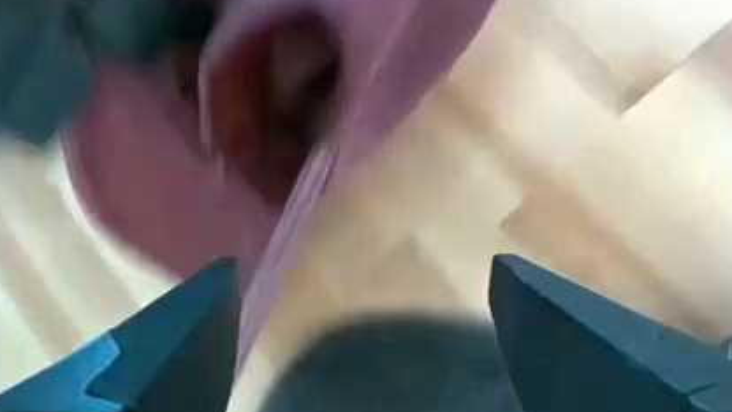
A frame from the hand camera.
Q1. Please report the distance between the lens and the surface at (x=308, y=384).
A1. approx. 26 cm

Q2. Camera-to-surface at (x=569, y=303) range?
A2. approx. 9 cm

Q3. am i right that the surface at (x=463, y=298) is further from camera than the surface at (x=595, y=374)
Write 1 for yes and 0 for no.
A3. 1

Q4. please estimate depth for the surface at (x=152, y=345)
A4. approx. 7 cm

